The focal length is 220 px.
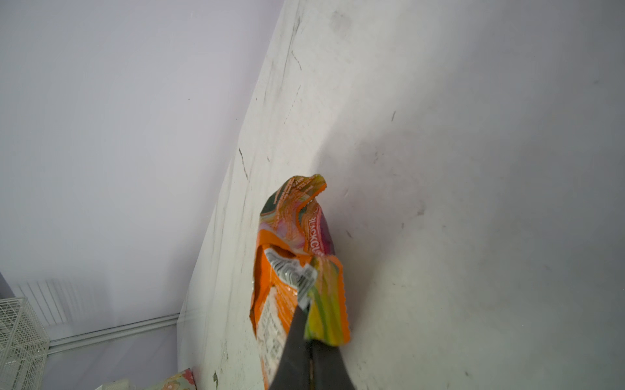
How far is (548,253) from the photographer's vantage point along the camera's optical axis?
0.080 meters

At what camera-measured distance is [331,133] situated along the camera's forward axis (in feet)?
0.605

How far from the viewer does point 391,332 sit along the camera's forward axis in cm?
12.7

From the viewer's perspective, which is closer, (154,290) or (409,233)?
(409,233)

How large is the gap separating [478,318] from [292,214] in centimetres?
9.7

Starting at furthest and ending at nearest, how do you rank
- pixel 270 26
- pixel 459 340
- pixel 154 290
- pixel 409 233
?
1. pixel 154 290
2. pixel 270 26
3. pixel 409 233
4. pixel 459 340

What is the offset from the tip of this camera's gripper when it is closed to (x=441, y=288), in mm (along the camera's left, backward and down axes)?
(-66, -13, -5)

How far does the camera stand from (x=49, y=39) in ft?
0.807

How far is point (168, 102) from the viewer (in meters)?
0.335

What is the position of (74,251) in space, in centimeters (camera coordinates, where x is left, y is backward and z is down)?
(50.9, -47.5, 13.0)

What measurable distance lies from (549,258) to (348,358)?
0.128 metres

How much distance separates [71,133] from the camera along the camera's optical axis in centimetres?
31.6

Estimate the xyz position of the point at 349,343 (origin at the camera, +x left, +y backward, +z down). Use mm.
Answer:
(-28, -153, 102)

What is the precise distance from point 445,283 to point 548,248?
0.132ft

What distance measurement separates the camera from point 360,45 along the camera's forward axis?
0.540 ft

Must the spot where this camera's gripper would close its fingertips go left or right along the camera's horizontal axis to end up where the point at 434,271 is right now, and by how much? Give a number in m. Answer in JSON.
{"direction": "right", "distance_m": 0.064}

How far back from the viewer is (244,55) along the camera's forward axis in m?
0.327

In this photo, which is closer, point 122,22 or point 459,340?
point 459,340

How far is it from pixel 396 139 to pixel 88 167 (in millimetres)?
473

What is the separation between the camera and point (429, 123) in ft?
0.391

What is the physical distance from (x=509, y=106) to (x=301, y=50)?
0.649 ft

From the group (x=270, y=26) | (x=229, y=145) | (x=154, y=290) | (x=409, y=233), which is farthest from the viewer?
(x=154, y=290)

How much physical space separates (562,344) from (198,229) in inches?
24.42

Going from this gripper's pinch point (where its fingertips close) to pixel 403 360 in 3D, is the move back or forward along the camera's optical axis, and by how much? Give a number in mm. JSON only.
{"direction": "forward", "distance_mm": 25}

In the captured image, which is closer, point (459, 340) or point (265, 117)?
point (459, 340)

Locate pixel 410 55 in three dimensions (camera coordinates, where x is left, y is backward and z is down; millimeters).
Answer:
(-61, -132, -75)

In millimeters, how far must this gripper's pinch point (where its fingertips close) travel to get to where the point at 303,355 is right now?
30
